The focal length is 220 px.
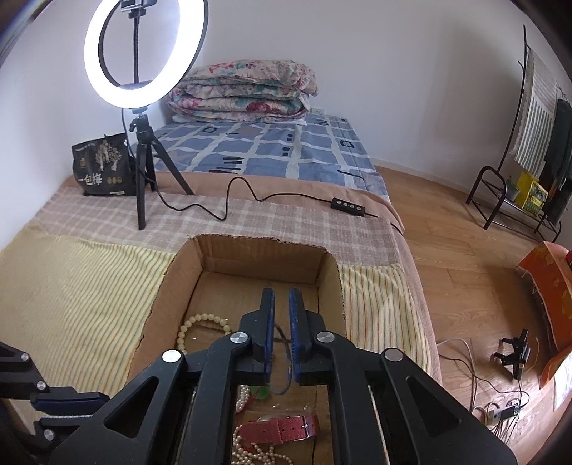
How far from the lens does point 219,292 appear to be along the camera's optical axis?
0.829ft

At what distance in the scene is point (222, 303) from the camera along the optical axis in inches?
9.53

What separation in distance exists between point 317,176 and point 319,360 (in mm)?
514

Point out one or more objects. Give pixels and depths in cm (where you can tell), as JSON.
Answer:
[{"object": "black bag", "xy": [102, 167], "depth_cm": 36.9}, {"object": "wooden floor", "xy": [464, 286], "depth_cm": 67.6}, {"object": "tripod", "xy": [142, 171], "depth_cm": 31.6}, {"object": "cream bead bracelet", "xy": [198, 318]}, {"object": "open cardboard box", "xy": [264, 254], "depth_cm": 25.2}, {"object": "pink watch strap", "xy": [282, 427], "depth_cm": 11.0}]

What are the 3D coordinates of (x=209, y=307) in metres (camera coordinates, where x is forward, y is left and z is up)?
(0.237, 0.083, -0.080)

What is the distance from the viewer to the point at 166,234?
331 mm

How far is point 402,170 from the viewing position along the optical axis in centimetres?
143.1

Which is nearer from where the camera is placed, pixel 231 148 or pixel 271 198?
pixel 271 198

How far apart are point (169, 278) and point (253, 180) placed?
1.041ft

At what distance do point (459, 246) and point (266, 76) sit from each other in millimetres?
1236

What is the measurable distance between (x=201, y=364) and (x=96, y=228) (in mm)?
434

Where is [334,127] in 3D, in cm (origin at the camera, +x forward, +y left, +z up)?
(100.9, -27.5, 56.9)

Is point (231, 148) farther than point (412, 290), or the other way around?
point (231, 148)

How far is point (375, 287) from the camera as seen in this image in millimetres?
275

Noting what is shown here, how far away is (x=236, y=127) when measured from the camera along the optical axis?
85.6 cm

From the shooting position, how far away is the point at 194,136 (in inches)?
29.60

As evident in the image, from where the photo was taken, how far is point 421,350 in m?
0.202

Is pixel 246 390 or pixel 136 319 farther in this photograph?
pixel 136 319
